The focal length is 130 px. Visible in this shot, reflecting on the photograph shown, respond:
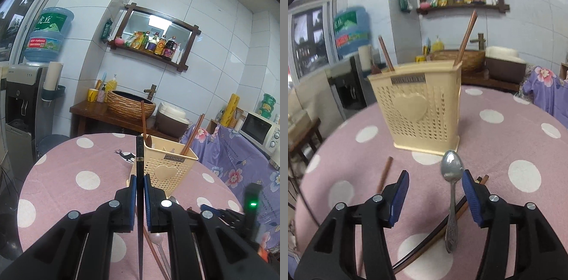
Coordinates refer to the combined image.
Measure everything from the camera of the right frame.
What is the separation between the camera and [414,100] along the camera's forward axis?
18.3 centimetres

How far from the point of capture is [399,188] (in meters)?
0.090

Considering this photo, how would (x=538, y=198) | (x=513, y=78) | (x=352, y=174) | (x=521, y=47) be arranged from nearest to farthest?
1. (x=538, y=198)
2. (x=352, y=174)
3. (x=513, y=78)
4. (x=521, y=47)

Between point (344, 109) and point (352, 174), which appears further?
point (344, 109)

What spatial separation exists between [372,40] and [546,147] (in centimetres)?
118.3

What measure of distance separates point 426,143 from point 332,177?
0.222 m

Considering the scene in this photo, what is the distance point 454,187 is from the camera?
7.29 inches

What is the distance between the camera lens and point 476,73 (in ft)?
2.282

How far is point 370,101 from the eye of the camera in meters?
0.893

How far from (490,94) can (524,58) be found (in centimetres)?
77.5

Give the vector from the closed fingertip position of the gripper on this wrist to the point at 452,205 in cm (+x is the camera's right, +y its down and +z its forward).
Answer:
(2.4, 5.3, 3.1)

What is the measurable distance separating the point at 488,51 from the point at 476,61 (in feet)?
0.427

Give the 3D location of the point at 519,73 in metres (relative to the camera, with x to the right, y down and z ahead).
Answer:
(0.454, -0.337, 0.486)

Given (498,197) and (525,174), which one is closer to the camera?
(498,197)

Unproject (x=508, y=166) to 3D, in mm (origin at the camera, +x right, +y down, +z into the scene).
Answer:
(140, 48, 198)

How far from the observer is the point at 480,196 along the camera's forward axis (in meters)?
0.078

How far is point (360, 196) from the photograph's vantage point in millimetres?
191

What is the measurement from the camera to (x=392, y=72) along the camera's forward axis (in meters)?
0.163

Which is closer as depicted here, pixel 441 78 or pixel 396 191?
pixel 396 191

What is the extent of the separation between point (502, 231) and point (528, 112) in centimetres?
41.3

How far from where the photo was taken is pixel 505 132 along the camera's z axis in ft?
0.876

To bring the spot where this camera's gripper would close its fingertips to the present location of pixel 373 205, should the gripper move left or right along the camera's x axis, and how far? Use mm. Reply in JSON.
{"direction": "left", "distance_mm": 42}

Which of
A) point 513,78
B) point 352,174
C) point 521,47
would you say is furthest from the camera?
point 521,47

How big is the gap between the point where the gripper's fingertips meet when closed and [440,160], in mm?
105

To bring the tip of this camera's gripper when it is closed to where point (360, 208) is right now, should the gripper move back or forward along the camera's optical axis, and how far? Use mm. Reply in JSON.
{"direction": "back", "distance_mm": 58}

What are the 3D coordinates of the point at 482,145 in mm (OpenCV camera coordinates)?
(107, 11, 248)

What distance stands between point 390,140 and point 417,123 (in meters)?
0.115
